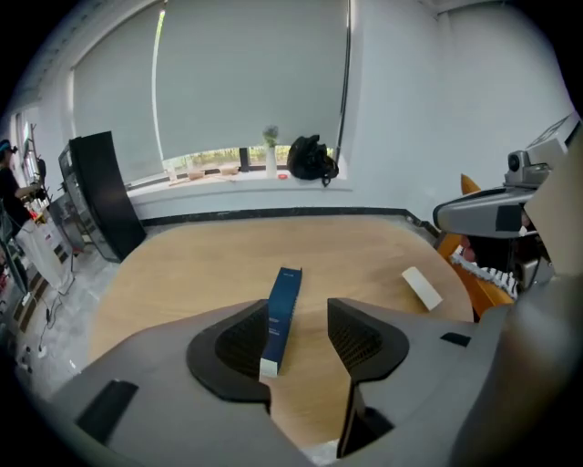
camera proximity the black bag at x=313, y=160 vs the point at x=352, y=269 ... the point at x=352, y=269
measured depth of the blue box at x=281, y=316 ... 19.0 centimetres
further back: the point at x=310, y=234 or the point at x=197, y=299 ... the point at x=310, y=234
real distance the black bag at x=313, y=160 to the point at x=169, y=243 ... 98.6 centimetres
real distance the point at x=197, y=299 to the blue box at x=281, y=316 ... 16.5 centimetres
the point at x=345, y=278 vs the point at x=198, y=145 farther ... the point at x=198, y=145
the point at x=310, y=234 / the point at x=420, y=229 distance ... 162.2 centimetres
